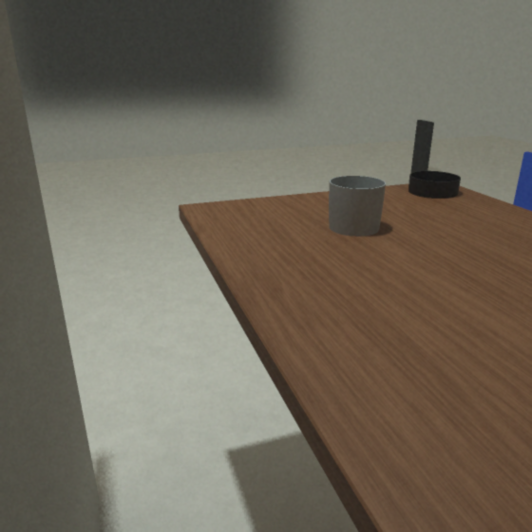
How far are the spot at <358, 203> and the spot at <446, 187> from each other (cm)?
about 31 cm
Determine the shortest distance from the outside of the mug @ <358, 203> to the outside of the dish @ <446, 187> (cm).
about 18 cm
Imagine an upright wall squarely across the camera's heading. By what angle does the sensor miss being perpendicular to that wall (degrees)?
about 66°
